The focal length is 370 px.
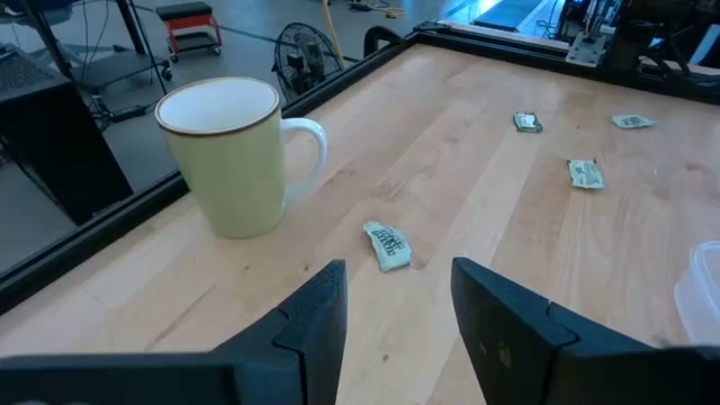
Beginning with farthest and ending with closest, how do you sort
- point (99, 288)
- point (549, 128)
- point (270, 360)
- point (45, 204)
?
1. point (45, 204)
2. point (549, 128)
3. point (99, 288)
4. point (270, 360)

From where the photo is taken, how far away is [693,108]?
0.535 metres

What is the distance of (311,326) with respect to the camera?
0.217ft

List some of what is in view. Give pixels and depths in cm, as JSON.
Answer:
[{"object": "sachet", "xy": [389, 244], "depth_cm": 32.3}]

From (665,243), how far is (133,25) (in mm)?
3188

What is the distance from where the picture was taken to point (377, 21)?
3814mm

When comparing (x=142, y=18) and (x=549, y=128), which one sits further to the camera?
(x=142, y=18)

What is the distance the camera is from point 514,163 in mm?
430

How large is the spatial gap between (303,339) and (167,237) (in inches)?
12.86

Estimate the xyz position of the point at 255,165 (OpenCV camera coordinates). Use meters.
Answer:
(-0.084, -0.032, 0.286)

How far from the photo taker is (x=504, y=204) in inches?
14.76

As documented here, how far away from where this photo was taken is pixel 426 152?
17.52 inches

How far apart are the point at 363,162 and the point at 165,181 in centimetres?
21.3

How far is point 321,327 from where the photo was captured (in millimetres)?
70

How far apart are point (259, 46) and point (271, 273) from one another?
3.312 meters

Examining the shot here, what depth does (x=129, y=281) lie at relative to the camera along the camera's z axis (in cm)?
30.1

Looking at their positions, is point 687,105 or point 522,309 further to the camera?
point 687,105

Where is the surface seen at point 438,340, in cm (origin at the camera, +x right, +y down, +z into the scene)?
(5.5, 9.7, 26.5)
